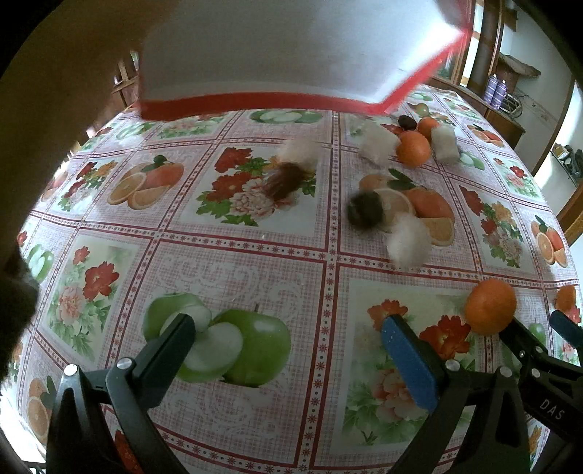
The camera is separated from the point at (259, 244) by 13.5 cm.
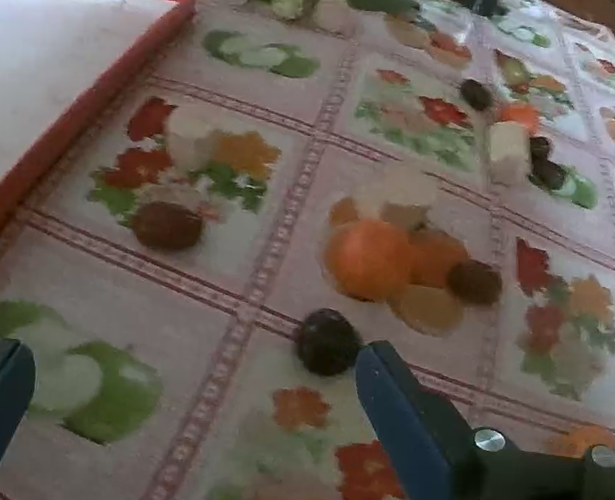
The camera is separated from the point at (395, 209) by 21.5 cm.
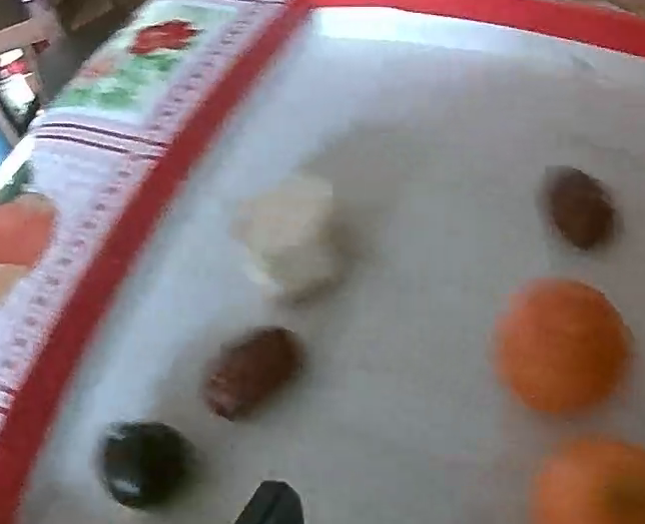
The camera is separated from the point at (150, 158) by 26.2 cm.
